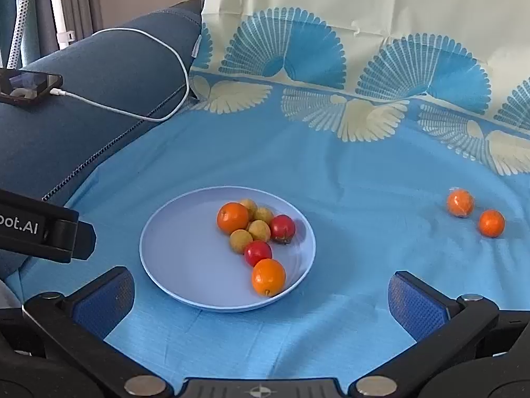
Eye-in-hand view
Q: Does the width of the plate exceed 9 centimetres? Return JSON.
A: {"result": true}
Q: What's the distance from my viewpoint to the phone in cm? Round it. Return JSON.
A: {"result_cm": 44}
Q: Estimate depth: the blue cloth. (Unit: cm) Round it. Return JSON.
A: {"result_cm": 38}
